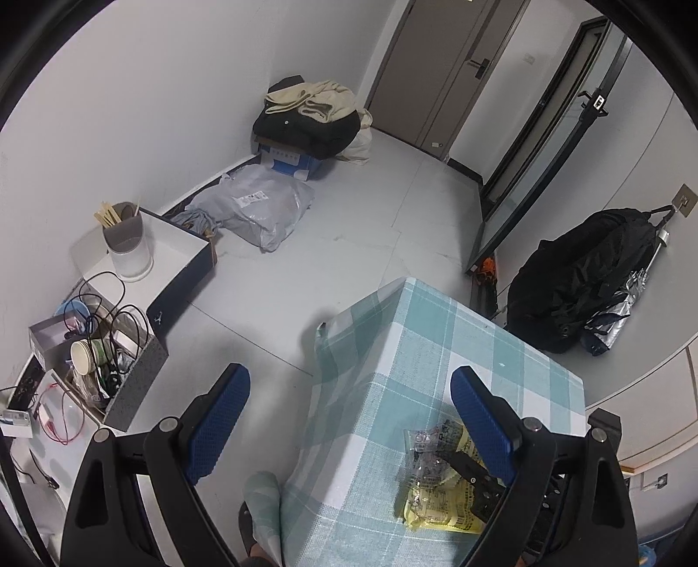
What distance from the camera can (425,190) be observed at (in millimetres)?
1529

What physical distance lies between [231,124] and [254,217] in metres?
0.43

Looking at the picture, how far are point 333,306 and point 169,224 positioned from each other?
533 millimetres

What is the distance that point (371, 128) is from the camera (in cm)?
201.2

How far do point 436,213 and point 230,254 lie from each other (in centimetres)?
109.2

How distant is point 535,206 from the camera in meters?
0.91

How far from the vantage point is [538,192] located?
0.72m

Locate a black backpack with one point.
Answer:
(585, 279)

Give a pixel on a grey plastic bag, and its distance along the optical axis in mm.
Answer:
(258, 204), 782 mm

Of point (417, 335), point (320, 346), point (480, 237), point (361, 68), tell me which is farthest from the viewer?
point (361, 68)

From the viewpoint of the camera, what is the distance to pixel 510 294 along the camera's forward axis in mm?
665

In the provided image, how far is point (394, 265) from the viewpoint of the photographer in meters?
1.01

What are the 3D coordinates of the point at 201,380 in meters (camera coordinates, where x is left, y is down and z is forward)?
(0.355, 0.201, 0.563)

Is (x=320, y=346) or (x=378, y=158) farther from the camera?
(x=378, y=158)

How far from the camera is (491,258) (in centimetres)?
113.9

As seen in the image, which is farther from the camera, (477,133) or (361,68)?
(477,133)

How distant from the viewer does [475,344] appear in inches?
12.97

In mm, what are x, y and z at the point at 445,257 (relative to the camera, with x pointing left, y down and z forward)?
(-443, -185, 1157)

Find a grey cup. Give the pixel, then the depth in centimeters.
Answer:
(124, 237), 44.1 centimeters

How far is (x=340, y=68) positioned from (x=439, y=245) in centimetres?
131.8

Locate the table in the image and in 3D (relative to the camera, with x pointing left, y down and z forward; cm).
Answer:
(436, 349), at (-10.6, 6.1, 30.5)
